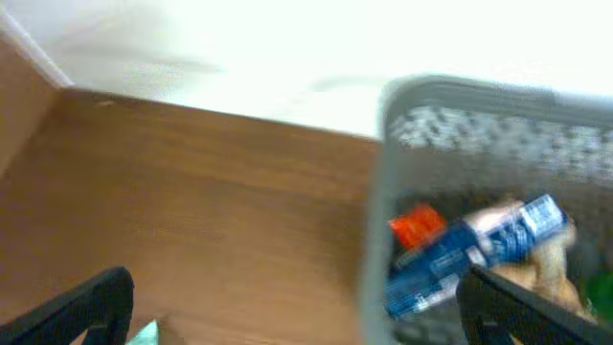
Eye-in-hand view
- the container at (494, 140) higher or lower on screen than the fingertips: higher
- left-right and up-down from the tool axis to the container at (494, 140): right 23.3 cm, down 6.0 cm
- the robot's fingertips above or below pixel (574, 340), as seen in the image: above
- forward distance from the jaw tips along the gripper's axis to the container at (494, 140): 29.3 cm
